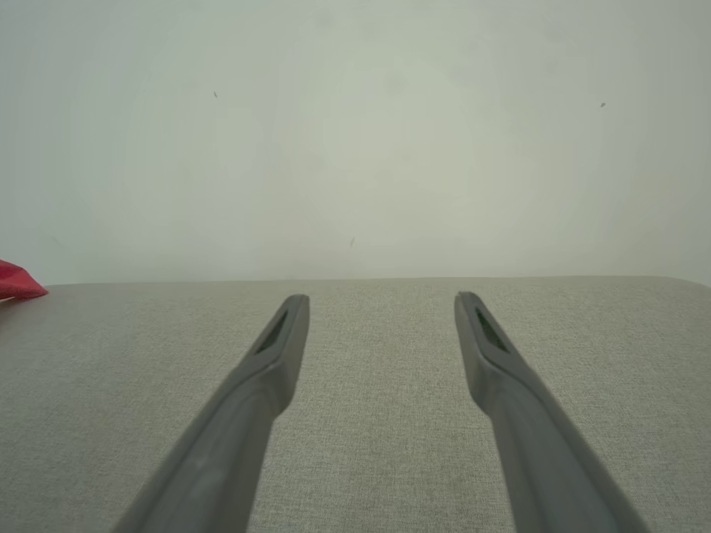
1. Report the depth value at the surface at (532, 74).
approximately 503 millimetres
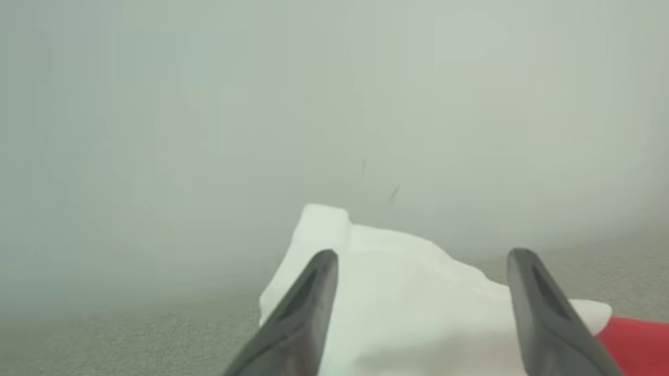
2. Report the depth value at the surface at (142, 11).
approximately 363 millimetres
